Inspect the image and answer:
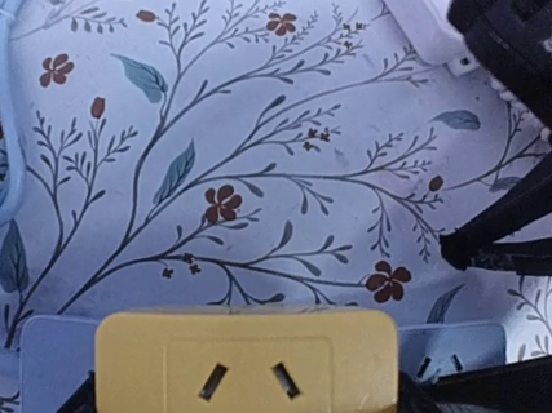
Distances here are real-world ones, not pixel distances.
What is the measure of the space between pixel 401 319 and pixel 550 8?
0.139 meters

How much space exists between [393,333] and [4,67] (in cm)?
18.8

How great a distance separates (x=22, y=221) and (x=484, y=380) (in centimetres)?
17.1

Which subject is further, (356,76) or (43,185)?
(356,76)

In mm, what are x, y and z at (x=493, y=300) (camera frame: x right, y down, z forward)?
(97, 43, 178)

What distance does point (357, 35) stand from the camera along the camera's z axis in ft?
0.635

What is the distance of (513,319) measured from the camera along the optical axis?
17.8cm

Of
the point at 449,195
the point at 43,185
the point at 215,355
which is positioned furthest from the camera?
the point at 449,195

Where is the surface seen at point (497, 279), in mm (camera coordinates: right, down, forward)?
(99, 34, 180)

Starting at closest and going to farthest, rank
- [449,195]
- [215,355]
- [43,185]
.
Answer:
1. [215,355]
2. [43,185]
3. [449,195]

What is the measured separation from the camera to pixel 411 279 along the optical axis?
0.175 meters

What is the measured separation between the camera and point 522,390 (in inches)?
3.49

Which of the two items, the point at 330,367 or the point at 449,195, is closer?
the point at 330,367

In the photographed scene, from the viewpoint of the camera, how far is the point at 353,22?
195mm

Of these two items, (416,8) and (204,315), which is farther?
(416,8)

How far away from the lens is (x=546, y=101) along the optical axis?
66mm

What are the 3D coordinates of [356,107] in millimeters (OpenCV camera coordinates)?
(35, -43, 186)

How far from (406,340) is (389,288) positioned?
0.113ft

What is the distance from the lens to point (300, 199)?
0.175 meters

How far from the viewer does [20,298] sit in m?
0.152

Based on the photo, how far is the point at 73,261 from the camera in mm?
158

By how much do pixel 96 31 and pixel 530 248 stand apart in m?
0.210

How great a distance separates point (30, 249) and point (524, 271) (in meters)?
0.200
